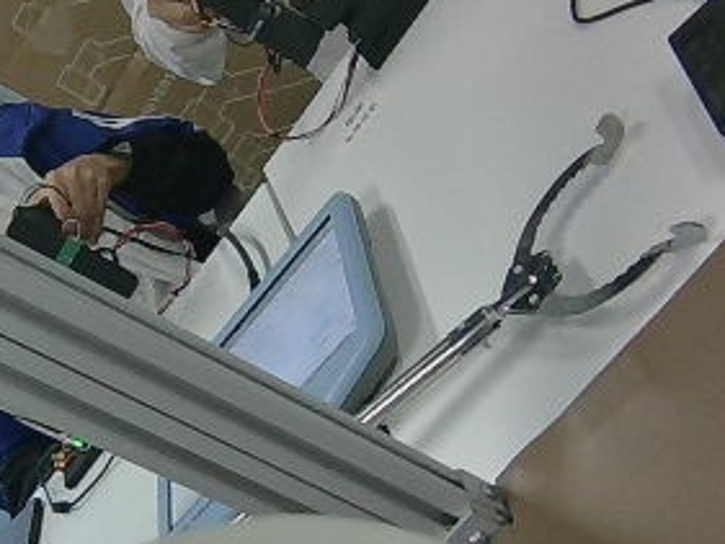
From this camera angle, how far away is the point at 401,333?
35.97 inches

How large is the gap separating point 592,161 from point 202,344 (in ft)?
1.214

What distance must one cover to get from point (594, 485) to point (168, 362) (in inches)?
8.40

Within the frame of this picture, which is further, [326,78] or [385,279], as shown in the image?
[326,78]

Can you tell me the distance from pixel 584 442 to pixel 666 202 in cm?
21.1

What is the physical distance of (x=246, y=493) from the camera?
55.4cm

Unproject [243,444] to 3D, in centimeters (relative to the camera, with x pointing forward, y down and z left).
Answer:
(54.1, 7.9, 5.4)

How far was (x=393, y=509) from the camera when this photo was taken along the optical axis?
1.909 feet

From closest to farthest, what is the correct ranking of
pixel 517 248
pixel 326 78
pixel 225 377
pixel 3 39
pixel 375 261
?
pixel 225 377, pixel 517 248, pixel 375 261, pixel 326 78, pixel 3 39

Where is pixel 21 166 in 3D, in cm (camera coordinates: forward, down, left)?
(154.3, -14.0, 44.4)

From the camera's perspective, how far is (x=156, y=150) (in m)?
1.456

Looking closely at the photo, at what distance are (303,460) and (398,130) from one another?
556mm

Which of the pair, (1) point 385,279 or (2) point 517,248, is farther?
(1) point 385,279

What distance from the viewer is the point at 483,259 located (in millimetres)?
875

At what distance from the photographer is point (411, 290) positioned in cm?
93.1

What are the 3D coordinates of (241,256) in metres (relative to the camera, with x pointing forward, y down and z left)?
(1.177, -0.016, 0.119)

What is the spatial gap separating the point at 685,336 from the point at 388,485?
0.154 meters

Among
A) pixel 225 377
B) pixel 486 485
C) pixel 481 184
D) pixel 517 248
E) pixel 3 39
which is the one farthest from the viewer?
pixel 3 39

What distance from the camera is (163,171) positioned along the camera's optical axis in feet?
4.769

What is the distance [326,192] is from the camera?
3.698 feet

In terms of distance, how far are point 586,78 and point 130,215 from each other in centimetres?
69.6

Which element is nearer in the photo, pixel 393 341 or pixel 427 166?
pixel 393 341

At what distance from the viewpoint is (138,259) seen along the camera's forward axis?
1319 millimetres
